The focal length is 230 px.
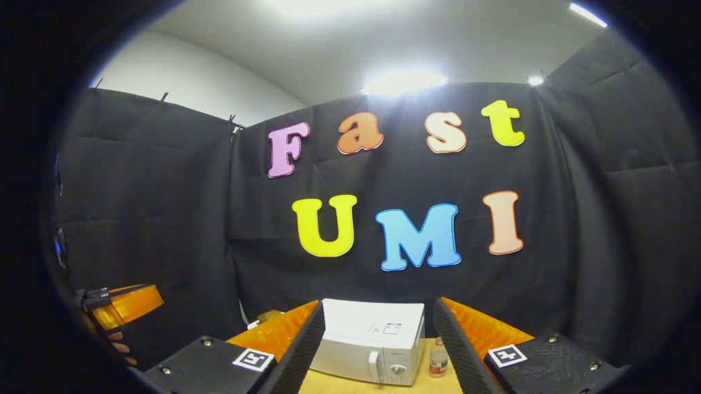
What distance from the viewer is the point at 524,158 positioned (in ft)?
2.587

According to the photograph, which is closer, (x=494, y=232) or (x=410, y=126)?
(x=494, y=232)

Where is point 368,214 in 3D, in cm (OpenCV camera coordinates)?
(8.5, 9.1, 100.0)

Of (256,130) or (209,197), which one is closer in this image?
(209,197)

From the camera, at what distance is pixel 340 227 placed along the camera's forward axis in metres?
1.015

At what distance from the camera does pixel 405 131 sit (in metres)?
1.008

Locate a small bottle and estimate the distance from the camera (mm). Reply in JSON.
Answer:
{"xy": [439, 358], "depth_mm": 416}

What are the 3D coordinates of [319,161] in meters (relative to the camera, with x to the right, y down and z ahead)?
(-0.167, -0.209, 1.124)

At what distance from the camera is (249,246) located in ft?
3.787

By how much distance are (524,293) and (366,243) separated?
0.791m

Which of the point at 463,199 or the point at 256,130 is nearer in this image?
the point at 463,199

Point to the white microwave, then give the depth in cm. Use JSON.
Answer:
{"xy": [370, 348], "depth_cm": 44.1}

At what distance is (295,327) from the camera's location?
0.340 feet

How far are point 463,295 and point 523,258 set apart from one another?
1.103 feet

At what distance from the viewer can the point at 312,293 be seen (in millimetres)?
1029

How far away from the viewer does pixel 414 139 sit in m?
0.989

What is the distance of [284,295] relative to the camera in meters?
1.063

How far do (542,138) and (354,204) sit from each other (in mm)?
1050

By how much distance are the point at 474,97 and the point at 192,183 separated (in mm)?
1593
